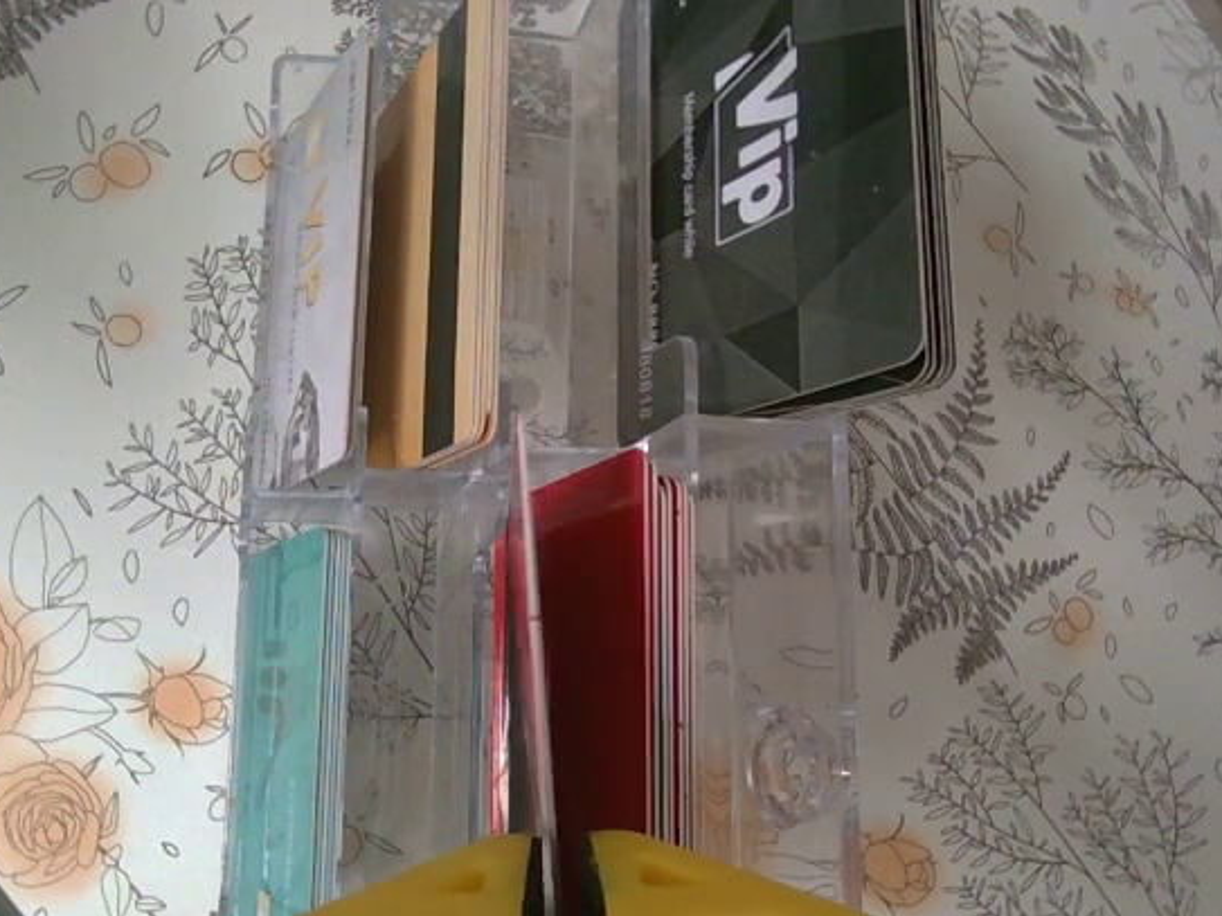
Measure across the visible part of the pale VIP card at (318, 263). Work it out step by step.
True span ≈ 8.6 cm
Edges: (302, 482), (334, 67)
Apparent span = √((334 - 302)² + (482 - 67)²) = 416 px
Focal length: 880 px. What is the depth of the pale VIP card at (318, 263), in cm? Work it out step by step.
Depth = focal length · true span / apparent span = 880 · 8.6 / 416 = 18.2 cm
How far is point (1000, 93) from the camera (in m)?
0.25
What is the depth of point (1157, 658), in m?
0.23
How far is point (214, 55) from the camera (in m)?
0.22
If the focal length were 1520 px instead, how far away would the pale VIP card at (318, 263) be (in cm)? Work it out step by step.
Depth = focal length · true span / apparent span = 1520 · 8.6 / 416 = 31.4 cm
